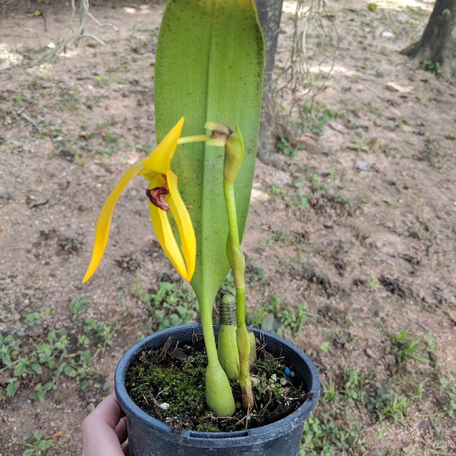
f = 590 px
<question>Distance of the yellow petal located at column 107, row 218 from the lens?
1) 7.5 in
2) 12.0 in
3) 4.6 in
4) 19.3 in</question>
<answer>2)</answer>
<question>Roughly how far is the pot rim located at column 198, row 436 from the yellow petal located at column 107, row 218 in the actual scene?
1) 1.9 in
2) 5.8 in
3) 3.3 in
4) 10.2 in</question>
<answer>2)</answer>
<question>Camera-to-flower stem located at column 237, row 262 range?
1) 28.1 in
2) 13.7 in
3) 57.9 in</question>
<answer>2)</answer>
<question>Tell me the distance between the camera and the pot rim located at column 198, row 436.
1) 48.0 in
2) 25.9 in
3) 7.6 in
4) 14.0 in</question>
<answer>4)</answer>
<question>How far is the point at column 202, row 47 from me, looking through this camera?
1) 63.8 in
2) 38.0 in
3) 22.6 in
4) 13.5 in</question>
<answer>4)</answer>
<question>Report the depth value at the point at column 229, row 332.
1) 15.7 in
2) 24.5 in</question>
<answer>1)</answer>
